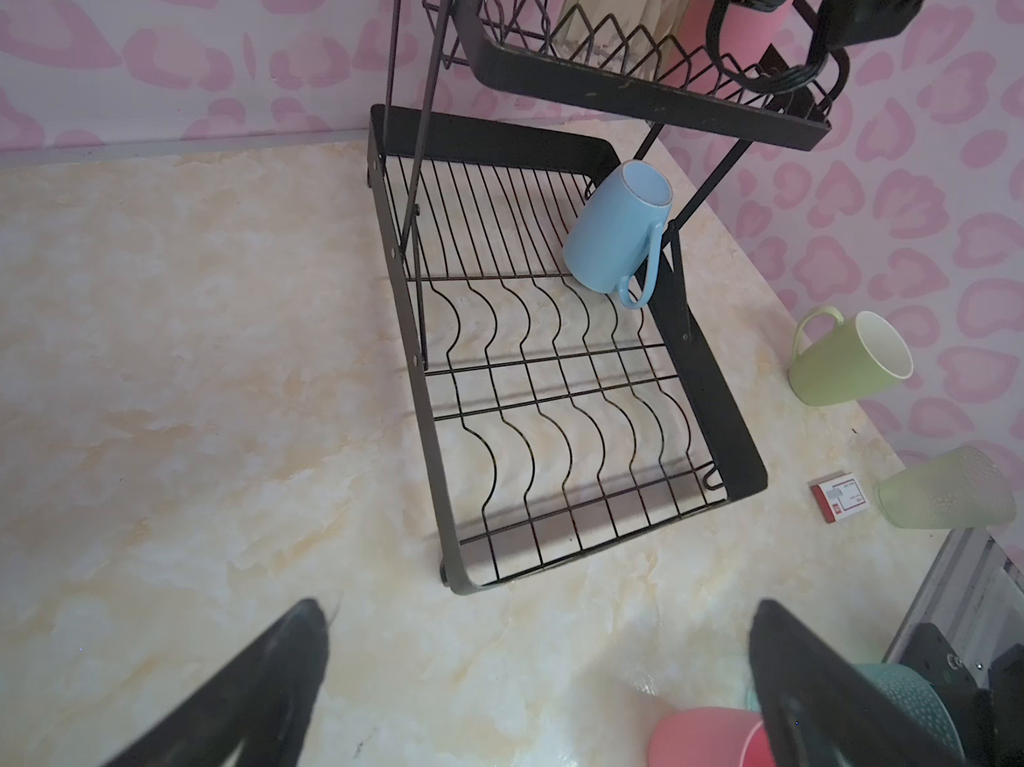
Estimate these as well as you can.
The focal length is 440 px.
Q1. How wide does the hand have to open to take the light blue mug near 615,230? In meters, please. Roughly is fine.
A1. 0.08 meters.

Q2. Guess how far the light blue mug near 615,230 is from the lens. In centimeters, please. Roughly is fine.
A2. 42 centimeters.

